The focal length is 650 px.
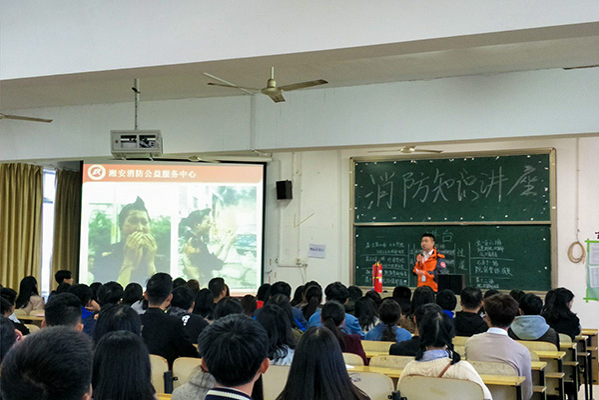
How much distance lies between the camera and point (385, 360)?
12.2 feet

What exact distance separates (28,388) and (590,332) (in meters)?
6.15

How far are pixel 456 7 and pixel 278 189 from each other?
6652 mm

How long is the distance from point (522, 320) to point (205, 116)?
4.81 m

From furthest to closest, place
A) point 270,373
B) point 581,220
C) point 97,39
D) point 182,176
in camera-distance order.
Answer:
1. point 182,176
2. point 581,220
3. point 97,39
4. point 270,373

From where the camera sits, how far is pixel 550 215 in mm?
8555

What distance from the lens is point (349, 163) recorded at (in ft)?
32.7

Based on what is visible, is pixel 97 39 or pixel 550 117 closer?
pixel 97 39

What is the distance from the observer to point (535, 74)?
673 centimetres

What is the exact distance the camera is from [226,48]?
14.4ft

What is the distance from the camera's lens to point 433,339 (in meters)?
3.13

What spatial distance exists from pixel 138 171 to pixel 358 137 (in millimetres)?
4276

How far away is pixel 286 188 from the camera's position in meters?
10.3

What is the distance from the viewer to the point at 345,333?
426 cm

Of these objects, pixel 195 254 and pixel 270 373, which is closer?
pixel 270 373

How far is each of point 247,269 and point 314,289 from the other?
4.32 m

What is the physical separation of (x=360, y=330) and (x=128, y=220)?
20.4ft

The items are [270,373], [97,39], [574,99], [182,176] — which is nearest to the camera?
[270,373]

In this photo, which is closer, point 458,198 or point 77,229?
point 458,198

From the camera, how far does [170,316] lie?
3.96m

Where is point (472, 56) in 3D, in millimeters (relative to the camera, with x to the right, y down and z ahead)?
(1711, -1415, 6441)

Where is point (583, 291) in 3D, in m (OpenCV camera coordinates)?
(3.67, 1.18, 8.43)

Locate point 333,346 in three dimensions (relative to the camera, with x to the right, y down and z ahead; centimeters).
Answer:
(11, 47, 211)
